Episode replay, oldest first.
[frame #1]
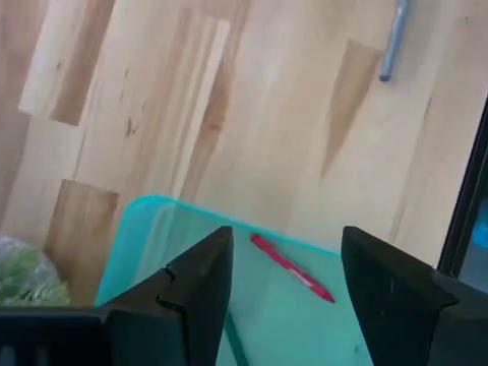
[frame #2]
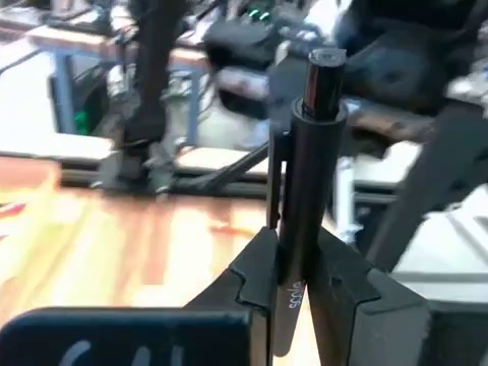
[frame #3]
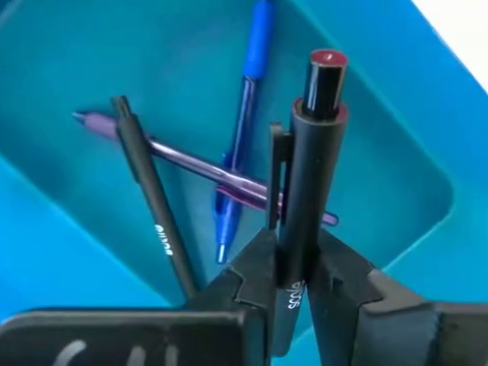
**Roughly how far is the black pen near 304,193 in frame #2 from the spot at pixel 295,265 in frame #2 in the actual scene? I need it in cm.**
2.5 centimetres.

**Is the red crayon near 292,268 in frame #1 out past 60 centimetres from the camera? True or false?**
False.

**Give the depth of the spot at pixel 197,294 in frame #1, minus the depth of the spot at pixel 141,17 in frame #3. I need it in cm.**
-9.8 centimetres.

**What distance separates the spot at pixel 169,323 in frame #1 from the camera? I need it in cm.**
5.3 centimetres.

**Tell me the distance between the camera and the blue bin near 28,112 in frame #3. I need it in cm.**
18.0 centimetres.

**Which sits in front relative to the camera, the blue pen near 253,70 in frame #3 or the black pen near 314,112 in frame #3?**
The black pen.

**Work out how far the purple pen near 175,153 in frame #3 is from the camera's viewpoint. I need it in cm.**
16.9 centimetres.

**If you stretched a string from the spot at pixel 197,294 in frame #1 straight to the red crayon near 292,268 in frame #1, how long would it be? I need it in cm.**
21.0 centimetres.

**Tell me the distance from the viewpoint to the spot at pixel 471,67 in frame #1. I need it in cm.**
27.4 centimetres.

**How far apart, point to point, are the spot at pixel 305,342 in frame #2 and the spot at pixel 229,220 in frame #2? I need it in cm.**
25.1 centimetres.

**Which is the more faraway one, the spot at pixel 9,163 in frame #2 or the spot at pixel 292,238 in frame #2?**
The spot at pixel 9,163 in frame #2.

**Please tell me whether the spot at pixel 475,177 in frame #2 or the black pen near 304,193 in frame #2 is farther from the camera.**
The spot at pixel 475,177 in frame #2.

